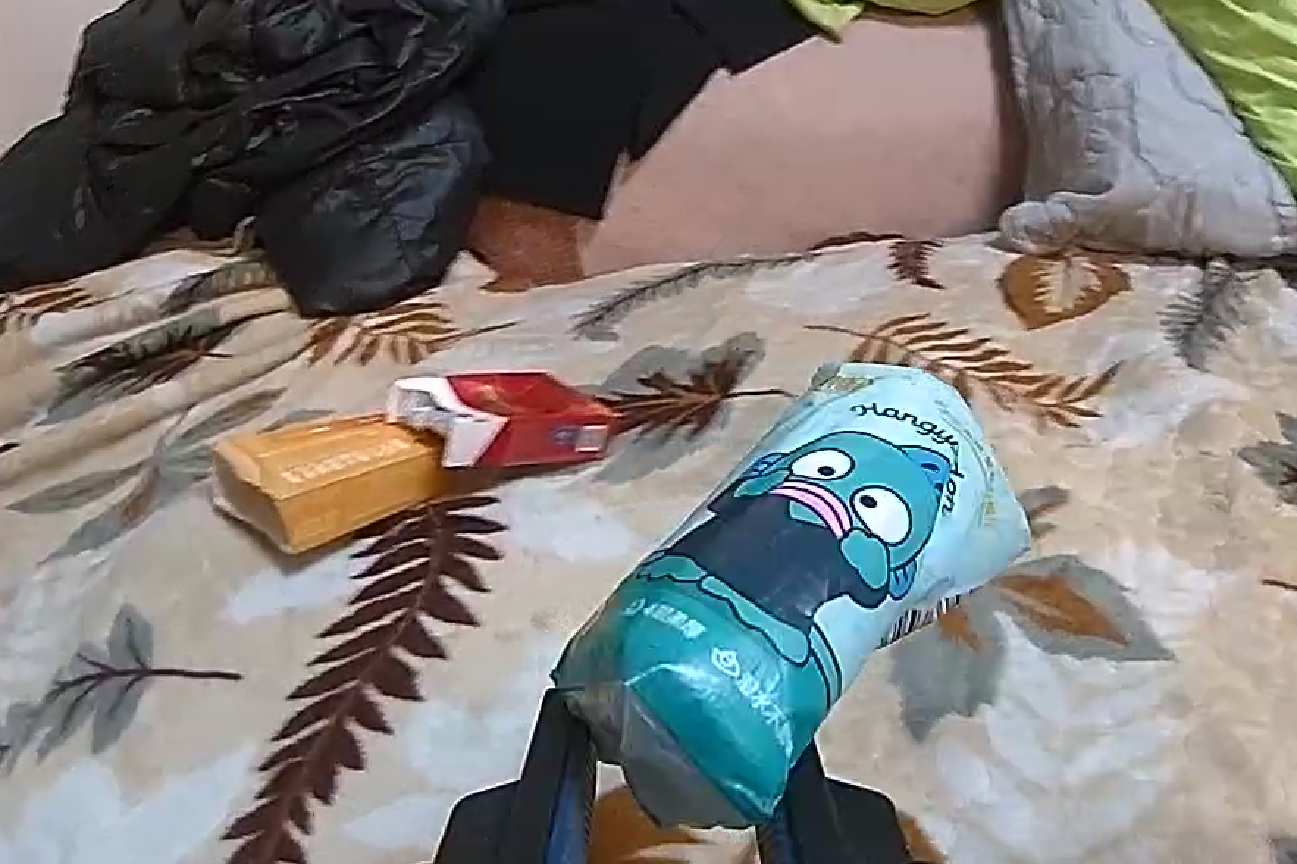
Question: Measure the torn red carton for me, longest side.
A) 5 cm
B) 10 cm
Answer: B

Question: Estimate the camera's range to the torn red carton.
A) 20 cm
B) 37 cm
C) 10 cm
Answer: B

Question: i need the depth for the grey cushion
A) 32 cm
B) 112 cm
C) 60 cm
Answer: C

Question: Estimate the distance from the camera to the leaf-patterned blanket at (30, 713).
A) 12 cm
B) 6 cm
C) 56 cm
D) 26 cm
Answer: D

